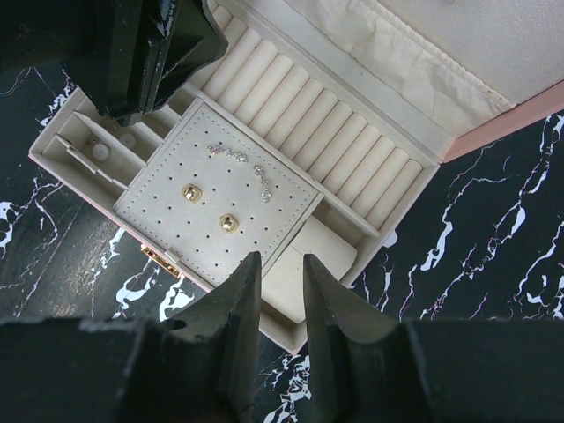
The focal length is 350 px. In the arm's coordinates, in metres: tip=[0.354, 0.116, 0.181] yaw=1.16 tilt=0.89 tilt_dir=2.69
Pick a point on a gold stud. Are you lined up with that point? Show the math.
Gold stud: at (190, 193)
Where the gripper would land if lowered vertically: (276, 246)
Offset right in the image ≈ -0.058 m
Offset up in the image ≈ 0.036 m
Image right, in the arm's axes = (cos(yaw), sin(yaw)) = (cos(1.16), sin(1.16)) = (0.399, 0.917)
Image up, in the arm's axes = (-sin(yaw), cos(yaw)) = (-0.917, 0.399)
Move = offset right * image right + offset up * image up = -0.058 * (0.399, 0.917) + 0.036 * (-0.917, 0.399) = (-0.056, -0.039) m
New position = tip + move = (0.354, 0.116) + (-0.056, -0.039) = (0.298, 0.077) m
Distance to move = sqrt((-0.056)^2 + (-0.039)^2) = 0.068 m
Lined up (within 0.02 m)? 0.068 >= 0.02, so no
